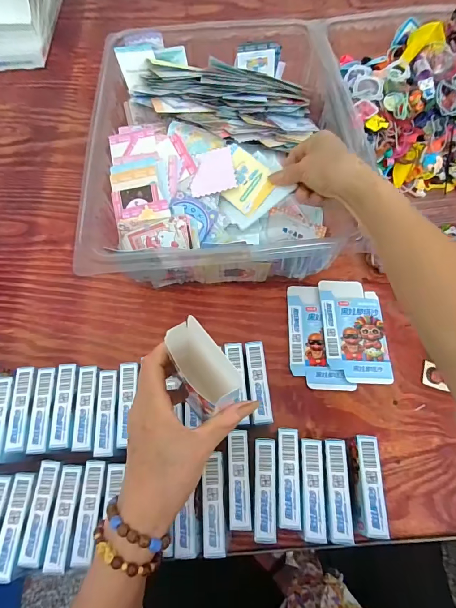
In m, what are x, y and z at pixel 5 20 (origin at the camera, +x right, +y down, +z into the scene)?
(-0.470, -0.599, 0.744)

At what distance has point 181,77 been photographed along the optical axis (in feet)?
1.763

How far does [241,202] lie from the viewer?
0.453 metres

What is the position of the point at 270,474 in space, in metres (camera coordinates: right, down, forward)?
(0.043, 0.173, 0.357)

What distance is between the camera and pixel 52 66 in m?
0.762

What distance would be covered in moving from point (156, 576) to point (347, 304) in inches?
18.49

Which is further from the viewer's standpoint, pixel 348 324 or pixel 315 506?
pixel 348 324

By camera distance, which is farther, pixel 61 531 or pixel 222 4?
pixel 222 4

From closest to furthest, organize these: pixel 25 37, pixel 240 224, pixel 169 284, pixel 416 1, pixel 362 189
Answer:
pixel 362 189 < pixel 240 224 < pixel 169 284 < pixel 25 37 < pixel 416 1

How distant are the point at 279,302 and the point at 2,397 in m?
0.364

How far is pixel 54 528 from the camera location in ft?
1.132

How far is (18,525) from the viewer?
1.142ft

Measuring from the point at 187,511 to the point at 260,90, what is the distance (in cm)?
56.4

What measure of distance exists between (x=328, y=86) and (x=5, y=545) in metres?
0.679

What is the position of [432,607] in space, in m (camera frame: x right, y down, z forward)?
(0.266, 0.397, 0.460)

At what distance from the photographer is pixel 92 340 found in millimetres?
496

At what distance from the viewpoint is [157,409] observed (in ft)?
0.892

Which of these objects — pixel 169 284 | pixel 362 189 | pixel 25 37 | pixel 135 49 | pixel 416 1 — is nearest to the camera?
pixel 362 189

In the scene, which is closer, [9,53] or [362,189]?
[362,189]

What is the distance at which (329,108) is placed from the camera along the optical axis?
1.594 ft

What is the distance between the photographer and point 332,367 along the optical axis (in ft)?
1.508

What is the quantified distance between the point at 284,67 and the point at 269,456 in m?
0.622

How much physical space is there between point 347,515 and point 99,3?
111.5 centimetres
